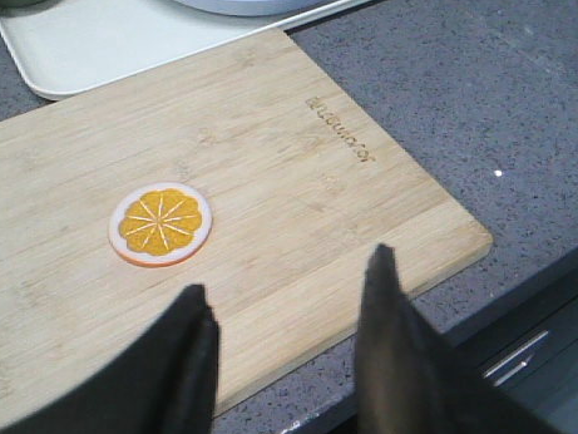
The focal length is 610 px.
Operator: What distance separates the spot at 181,82 from the camera? (Unit: millimetres)
Robot: 431
Operator: the spot at 561,99 further from lens than the spot at 410,415
Reply YES or NO.
Robot: YES
Operator: Tell me the distance from the viewpoint to the spot at 413,289. (Unit: millimetres)
Robot: 331
Operator: If you measured from the camera, would the spot at 147,424 or the spot at 187,275 be closer?
Robot: spot at 147,424
Operator: does the spot at 36,402 exceed 180 mm in distance from the camera
Reply YES or NO.
Robot: YES
